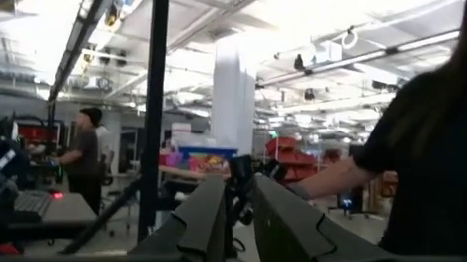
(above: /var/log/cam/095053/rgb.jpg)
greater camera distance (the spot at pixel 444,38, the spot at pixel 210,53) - The spot at pixel 210,53.
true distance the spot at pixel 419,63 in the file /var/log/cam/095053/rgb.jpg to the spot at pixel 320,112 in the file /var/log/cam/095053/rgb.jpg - 147 cm.
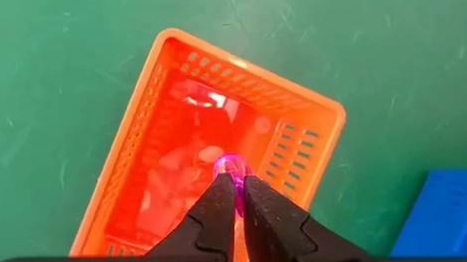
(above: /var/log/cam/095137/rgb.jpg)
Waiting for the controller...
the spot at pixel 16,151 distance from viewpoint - 20 cm.
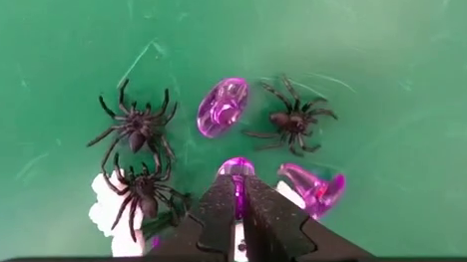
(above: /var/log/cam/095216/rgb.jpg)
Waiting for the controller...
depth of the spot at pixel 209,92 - 12 cm.
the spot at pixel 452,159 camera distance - 14 cm.
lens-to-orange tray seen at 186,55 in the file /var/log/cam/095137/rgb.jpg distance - 18 cm.
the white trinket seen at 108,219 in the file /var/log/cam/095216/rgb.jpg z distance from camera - 11 cm.
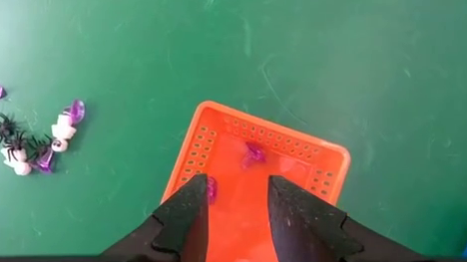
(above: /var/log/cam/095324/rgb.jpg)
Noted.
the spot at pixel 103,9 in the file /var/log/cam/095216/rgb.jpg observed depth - 11 cm.
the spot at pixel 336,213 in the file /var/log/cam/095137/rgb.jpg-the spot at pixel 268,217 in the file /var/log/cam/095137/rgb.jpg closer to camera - The spot at pixel 268,217 in the file /var/log/cam/095137/rgb.jpg.
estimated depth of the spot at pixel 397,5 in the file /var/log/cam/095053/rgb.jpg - 344 cm.
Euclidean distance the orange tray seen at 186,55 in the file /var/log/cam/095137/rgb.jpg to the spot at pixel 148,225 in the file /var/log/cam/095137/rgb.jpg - 12 cm.
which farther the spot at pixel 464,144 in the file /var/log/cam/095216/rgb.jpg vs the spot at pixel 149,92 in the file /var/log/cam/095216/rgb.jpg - The spot at pixel 464,144 in the file /var/log/cam/095216/rgb.jpg.
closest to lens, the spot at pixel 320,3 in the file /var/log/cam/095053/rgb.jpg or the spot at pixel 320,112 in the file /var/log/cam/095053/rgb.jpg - The spot at pixel 320,3 in the file /var/log/cam/095053/rgb.jpg.
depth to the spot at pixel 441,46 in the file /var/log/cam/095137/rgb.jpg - 27 cm.
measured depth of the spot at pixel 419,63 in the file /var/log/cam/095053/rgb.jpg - 461 cm.
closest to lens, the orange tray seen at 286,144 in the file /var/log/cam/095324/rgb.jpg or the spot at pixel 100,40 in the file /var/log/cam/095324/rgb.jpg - The orange tray seen at 286,144 in the file /var/log/cam/095324/rgb.jpg.
